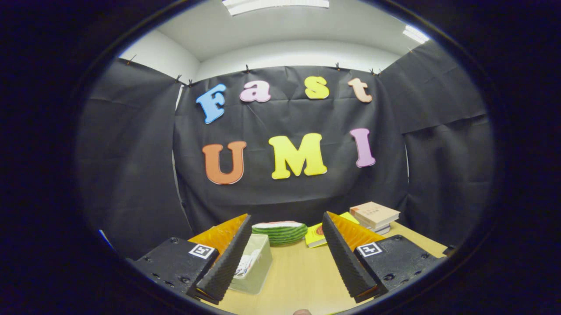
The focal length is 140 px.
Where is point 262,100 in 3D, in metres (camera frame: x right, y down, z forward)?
(-0.154, -0.468, 0.896)

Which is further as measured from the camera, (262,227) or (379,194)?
(379,194)

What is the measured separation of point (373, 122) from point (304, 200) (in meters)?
0.795

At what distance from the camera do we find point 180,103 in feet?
2.854

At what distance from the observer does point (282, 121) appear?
2.898 ft

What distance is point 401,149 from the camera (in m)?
0.808

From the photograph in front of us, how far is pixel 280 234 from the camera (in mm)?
549

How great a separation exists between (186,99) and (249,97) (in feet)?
1.993

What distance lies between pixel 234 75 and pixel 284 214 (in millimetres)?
1274

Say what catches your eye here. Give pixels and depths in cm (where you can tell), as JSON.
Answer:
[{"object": "storage box", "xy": [255, 263]}, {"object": "yellow book", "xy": [316, 235], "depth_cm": 57.9}]

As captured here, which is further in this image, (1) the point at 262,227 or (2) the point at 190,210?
(2) the point at 190,210

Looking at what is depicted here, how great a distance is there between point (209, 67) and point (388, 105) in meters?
1.779

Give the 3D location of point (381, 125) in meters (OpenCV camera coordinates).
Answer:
(0.730, -0.293, 0.854)

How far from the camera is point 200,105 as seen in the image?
3.067 ft

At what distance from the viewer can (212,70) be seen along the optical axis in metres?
1.005

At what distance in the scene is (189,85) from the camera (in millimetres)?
914

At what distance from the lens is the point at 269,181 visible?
2.814ft
